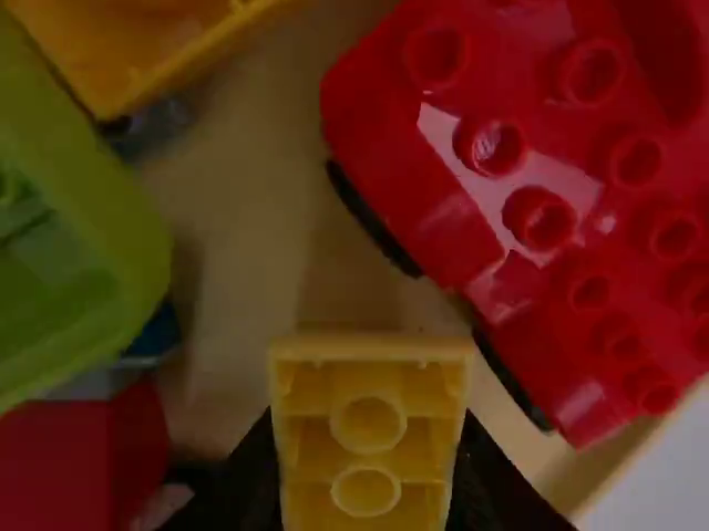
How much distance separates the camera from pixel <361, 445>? ~2.6 in
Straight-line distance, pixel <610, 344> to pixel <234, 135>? ~3.2 in
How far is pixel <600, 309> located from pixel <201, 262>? ~3.2 in
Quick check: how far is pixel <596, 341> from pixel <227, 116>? ~3.2 in
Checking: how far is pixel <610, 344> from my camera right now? ~3.1 in
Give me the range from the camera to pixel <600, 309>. ~3.0 in
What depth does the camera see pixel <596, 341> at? ~3.1 in
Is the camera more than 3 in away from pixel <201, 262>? Yes
